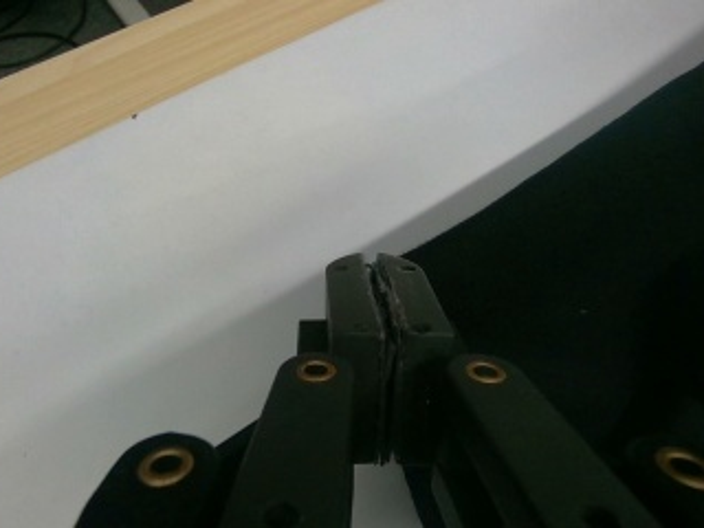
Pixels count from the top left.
Prompt: Depth reading at pixel (80, 471)?
Response: Pixel (80, 471) sits about 17.7 cm away.

Prompt: From where this photo was taken, how far away is pixel (687, 364)?
Response: Pixel (687, 364) sits about 20.5 cm away.

Prompt: what is distance of pixel (427, 135) to the camera
Response: 25.7 cm, roughly.

Prompt: Guess how far pixel (476, 249) is from the lens.
Response: 22.4 cm or so.

Prompt: what is distance of pixel (7, 128) to the camera
Response: I'd say 27.2 cm.

Prompt: Find the depth of pixel (25, 25).
Response: 124.5 cm, roughly.

